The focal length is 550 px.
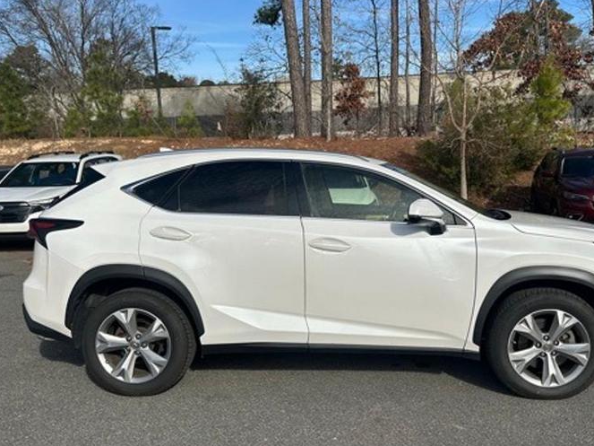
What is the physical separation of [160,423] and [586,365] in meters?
2.83

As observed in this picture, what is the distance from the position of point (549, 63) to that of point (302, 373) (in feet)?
51.1

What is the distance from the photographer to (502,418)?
3.42 meters

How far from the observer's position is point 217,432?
342cm

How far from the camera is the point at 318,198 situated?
3857mm

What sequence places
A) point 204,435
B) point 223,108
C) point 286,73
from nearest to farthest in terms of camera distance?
1. point 204,435
2. point 286,73
3. point 223,108

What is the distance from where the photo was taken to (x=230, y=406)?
375 centimetres

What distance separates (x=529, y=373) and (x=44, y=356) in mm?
3882

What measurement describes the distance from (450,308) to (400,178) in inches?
37.9

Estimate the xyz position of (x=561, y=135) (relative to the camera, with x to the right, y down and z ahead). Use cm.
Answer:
(773, -255, 1569)

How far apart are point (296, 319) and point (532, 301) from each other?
1592 millimetres

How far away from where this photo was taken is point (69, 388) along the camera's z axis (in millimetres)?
4154

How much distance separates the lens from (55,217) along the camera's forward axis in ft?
13.3

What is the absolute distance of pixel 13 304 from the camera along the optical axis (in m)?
6.51

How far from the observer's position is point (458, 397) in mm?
3713

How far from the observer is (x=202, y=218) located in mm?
3859

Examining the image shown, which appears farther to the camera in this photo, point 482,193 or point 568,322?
point 482,193

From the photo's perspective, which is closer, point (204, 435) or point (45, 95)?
point (204, 435)

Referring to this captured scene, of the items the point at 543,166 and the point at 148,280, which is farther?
the point at 543,166

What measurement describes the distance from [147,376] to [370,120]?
93.5 feet

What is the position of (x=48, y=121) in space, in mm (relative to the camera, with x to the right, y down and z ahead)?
(-12160, -4969, 28309)

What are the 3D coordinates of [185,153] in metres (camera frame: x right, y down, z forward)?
(-0.82, -0.52, 4.21)

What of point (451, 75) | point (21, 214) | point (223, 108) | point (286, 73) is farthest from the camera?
point (223, 108)
